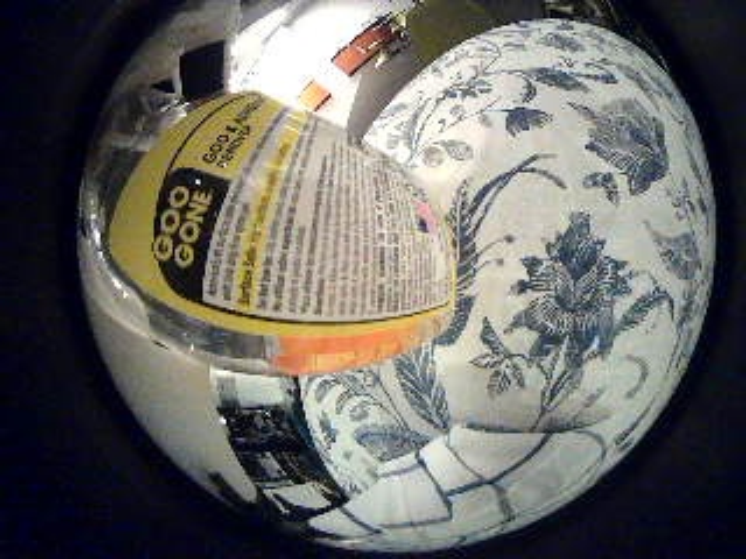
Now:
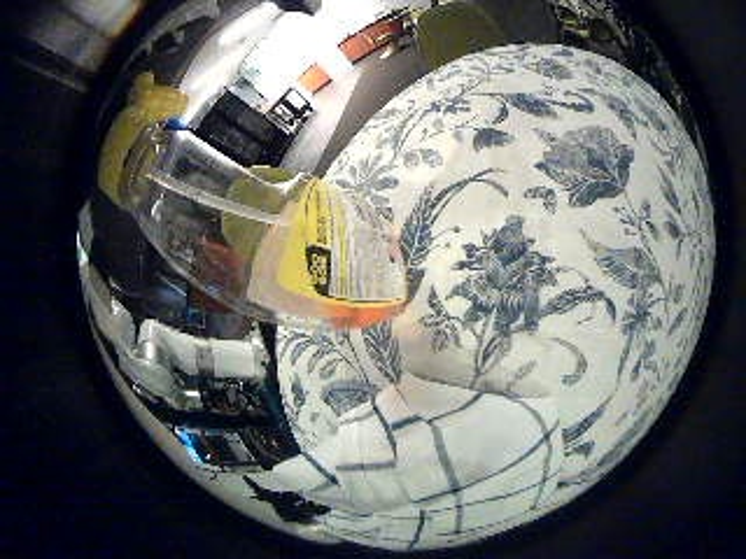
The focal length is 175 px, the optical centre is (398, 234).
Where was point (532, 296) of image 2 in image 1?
[607, 314]
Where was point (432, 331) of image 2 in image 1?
[489, 374]
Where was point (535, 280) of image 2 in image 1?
[609, 293]
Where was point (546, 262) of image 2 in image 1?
[619, 267]
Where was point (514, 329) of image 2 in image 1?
[587, 357]
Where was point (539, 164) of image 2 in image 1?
[589, 144]
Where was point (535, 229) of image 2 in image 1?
[602, 226]
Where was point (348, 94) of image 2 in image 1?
[349, 105]
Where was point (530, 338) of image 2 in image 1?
[602, 363]
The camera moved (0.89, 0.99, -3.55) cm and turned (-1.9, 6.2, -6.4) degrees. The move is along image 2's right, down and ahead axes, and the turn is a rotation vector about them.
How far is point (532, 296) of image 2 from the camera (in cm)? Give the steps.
Same point in image 1: (607, 314)
Lens distortion: too large to triangulate
Depth ≈ 9.4 cm
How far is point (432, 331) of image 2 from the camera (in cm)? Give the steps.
Same point in image 1: (489, 374)
Lens distortion: too large to triangulate
Depth ≈ 11.7 cm
